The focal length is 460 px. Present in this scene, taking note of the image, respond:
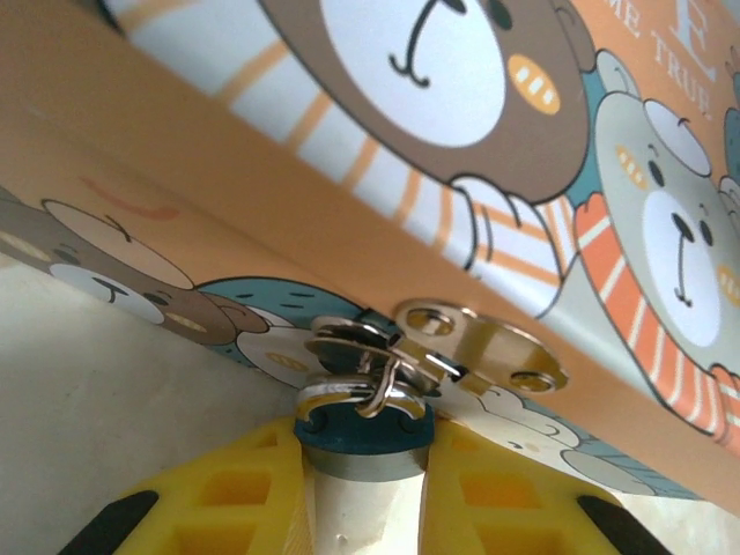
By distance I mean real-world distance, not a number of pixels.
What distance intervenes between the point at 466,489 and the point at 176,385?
5.8 centimetres

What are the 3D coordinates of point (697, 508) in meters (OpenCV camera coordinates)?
(0.135, 0.091, 0.181)

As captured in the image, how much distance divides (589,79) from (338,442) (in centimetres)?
6.5

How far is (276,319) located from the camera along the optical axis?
6.7 centimetres

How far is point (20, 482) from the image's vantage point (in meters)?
0.074

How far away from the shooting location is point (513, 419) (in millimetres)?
78

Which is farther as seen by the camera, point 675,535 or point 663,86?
point 675,535

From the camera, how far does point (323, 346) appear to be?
6.7cm

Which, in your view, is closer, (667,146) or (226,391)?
(667,146)

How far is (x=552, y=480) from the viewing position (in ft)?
0.222

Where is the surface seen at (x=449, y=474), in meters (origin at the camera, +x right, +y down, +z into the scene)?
(0.013, 0.030, 0.070)

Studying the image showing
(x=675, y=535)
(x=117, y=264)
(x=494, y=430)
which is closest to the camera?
(x=117, y=264)

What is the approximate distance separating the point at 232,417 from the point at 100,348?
0.029 meters

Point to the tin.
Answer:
(175,152)

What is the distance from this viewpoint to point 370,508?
0.106 m

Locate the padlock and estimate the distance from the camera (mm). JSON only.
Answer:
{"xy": [361, 431], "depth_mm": 76}

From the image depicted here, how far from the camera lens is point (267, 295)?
0.199 feet

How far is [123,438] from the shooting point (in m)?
0.083

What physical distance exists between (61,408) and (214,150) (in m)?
0.070
